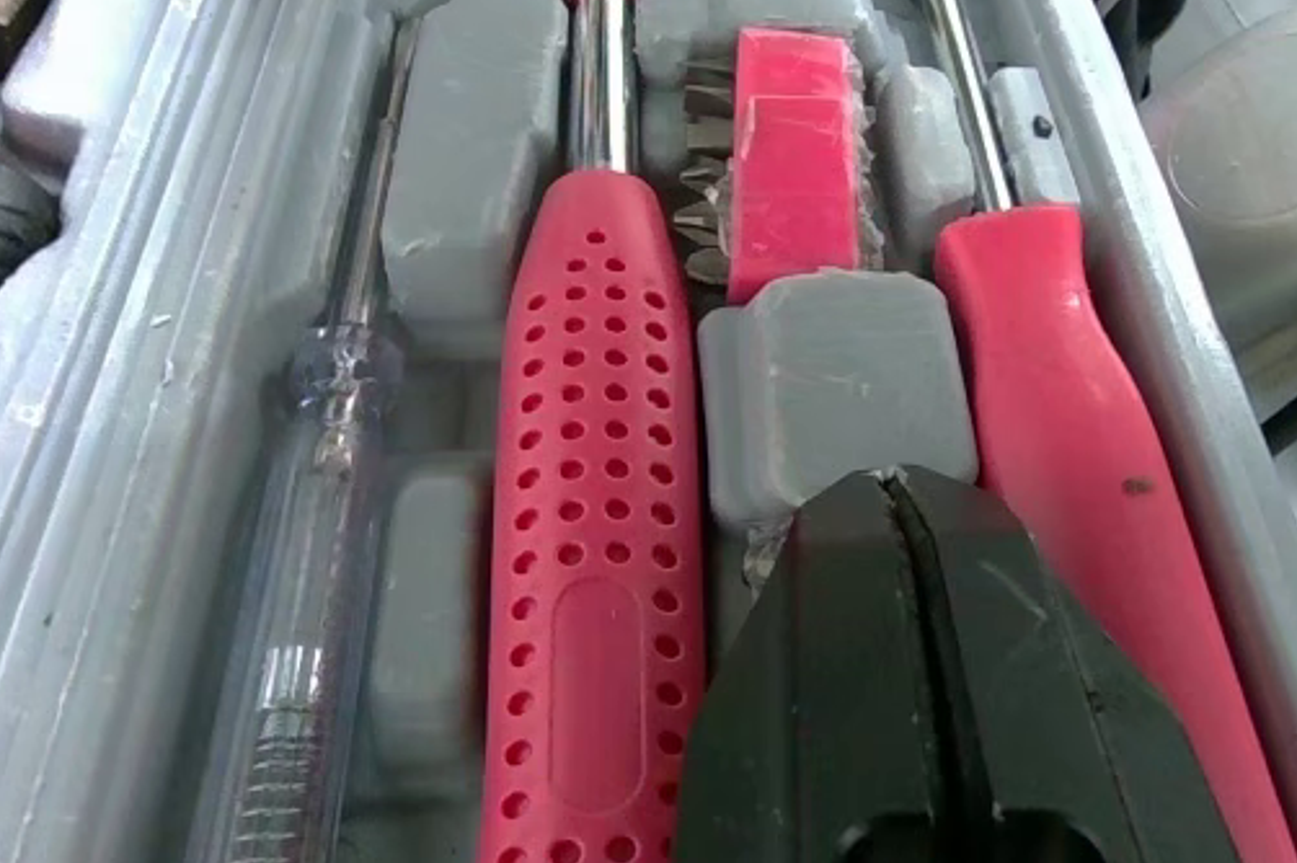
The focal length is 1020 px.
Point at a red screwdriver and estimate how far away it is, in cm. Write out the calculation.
Position in the image: (1076, 456)
Edge pixels: (981, 470), (1147, 412)
Span in the image = √((1147 - 981)² + (470 - 412)²) = 176 px
Actual span ≈ 1.9 cm
Depth = focal length · actual span / span in the image = 1020 · 1.9 / 176 = 11.0 cm
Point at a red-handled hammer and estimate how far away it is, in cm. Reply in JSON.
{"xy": [598, 456], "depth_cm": 10.4}
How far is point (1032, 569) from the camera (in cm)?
7.4
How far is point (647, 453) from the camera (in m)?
0.105
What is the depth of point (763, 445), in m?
0.106
